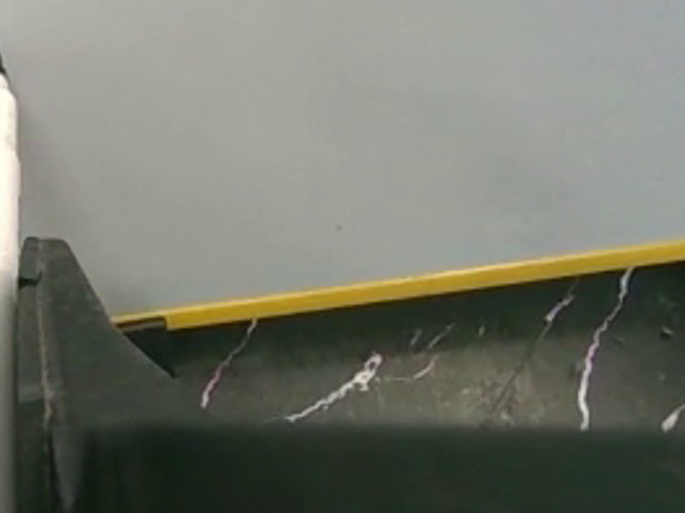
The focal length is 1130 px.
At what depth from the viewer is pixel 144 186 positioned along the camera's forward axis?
0.760 feet

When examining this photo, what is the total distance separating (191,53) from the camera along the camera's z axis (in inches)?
8.41

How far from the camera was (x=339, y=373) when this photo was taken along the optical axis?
0.918 ft

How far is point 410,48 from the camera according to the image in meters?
0.22

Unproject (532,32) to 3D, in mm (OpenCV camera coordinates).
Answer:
(35, -43, 226)

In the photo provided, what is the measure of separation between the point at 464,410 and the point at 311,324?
1.55 inches

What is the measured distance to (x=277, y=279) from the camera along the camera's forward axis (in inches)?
10.05

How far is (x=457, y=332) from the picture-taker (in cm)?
28.9

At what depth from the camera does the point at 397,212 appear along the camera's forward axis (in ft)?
0.82

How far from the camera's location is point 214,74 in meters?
0.22

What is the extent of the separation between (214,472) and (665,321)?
273mm

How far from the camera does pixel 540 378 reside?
0.29 m

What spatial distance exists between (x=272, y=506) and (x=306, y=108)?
19.7cm

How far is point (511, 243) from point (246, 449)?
9.10 inches

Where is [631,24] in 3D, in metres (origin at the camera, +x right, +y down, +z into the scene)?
(0.053, -0.044, 0.230)

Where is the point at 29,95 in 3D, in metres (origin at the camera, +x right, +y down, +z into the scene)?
(-0.060, -0.031, 0.211)

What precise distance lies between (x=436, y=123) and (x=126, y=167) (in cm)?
6.3

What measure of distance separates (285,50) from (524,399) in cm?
10.9
